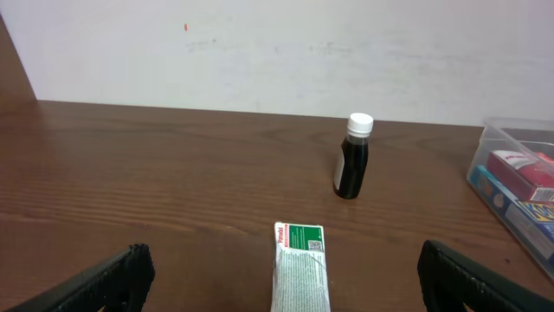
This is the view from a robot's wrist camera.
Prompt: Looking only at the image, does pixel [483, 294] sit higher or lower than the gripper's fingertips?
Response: lower

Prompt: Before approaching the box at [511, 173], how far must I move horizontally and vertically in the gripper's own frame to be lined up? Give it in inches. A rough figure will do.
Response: right: 12 inches and down: 4 inches

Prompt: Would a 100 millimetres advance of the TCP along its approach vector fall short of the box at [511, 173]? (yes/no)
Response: yes

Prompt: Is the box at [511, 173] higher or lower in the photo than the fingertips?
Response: higher

